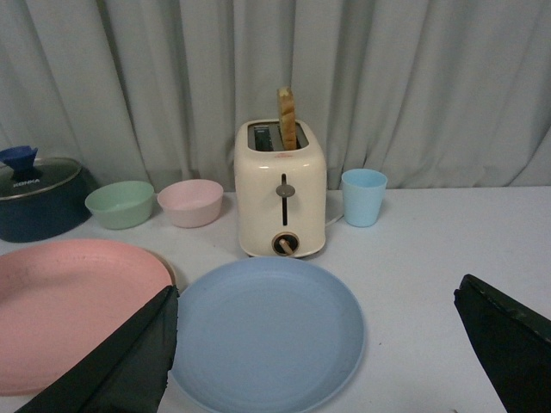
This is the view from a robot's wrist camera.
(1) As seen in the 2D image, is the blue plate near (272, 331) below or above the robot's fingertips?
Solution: below
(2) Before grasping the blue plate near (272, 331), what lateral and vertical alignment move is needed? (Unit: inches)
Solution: left 0 inches; down 10 inches
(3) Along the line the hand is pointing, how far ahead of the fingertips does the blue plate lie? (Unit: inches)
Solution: 8 inches
